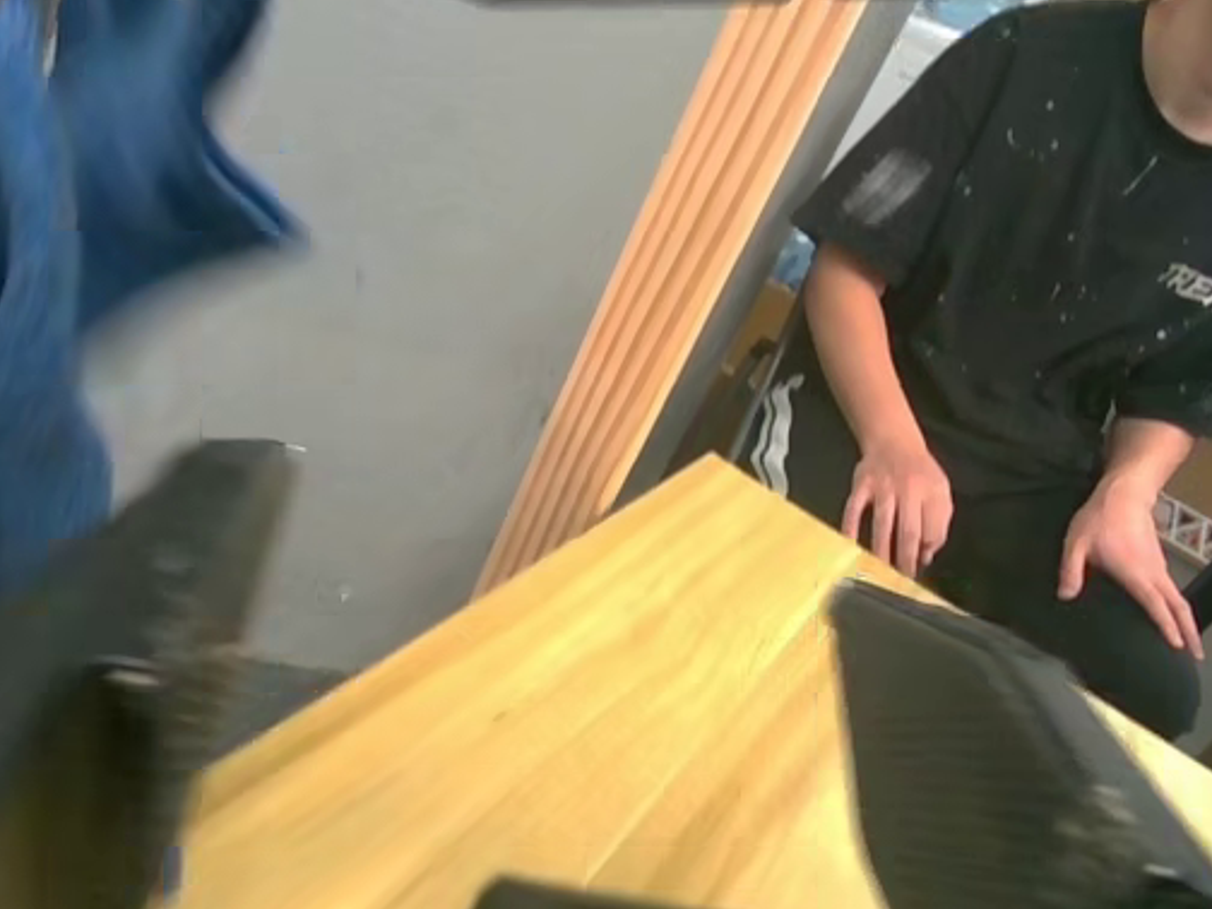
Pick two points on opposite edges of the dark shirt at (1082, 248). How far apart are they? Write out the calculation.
Real span ≈ 43.7 cm
Edge pixels: (959, 38), (1192, 434)
Apparent span = √((1192 - 959)² + (434 - 38)²) = 459 px
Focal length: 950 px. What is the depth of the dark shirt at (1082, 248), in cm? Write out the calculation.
Distance = focal length × real span / apparent span = 950 × 43.7 / 459 = 90.4 cm
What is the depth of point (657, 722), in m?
0.326
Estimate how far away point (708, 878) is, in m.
0.278
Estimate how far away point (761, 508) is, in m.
0.465
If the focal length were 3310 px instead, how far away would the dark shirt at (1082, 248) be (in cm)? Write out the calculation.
Distance = focal length × real span / apparent span = 3310 × 43.7 / 459 = 315.1 cm
